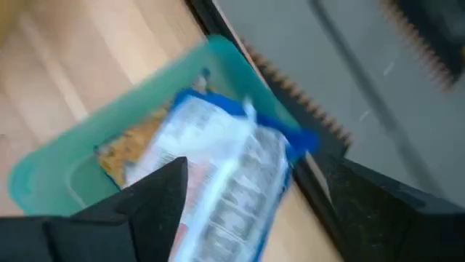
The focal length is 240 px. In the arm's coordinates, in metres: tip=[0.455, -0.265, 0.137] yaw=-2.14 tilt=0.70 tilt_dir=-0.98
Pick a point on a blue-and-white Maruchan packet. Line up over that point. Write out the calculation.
Blue-and-white Maruchan packet: at (217, 167)
Spot straight below the gripper: (221, 179)
Gap right in the picture ≈ -0.002 m
Gap up in the picture ≈ 0.008 m
Picture right, in the arm's axes = (cos(yaw), sin(yaw)) = (cos(-2.14), sin(-2.14)) = (-0.539, -0.842)
Picture up, in the arm's axes = (-sin(yaw), cos(yaw)) = (0.842, -0.539)
Move = gap right · picture right + gap up · picture up = -0.002 · (-0.539, -0.842) + 0.008 · (0.842, -0.539) = (0.008, -0.003) m
Target = tip + move = (0.455, -0.265) + (0.008, -0.003) = (0.463, -0.268) m
Length of the move = √(0.008² + (-0.003)²) = 0.009 m
Already lined up (within 0.02 m)? 0.009 < 0.02, so yes
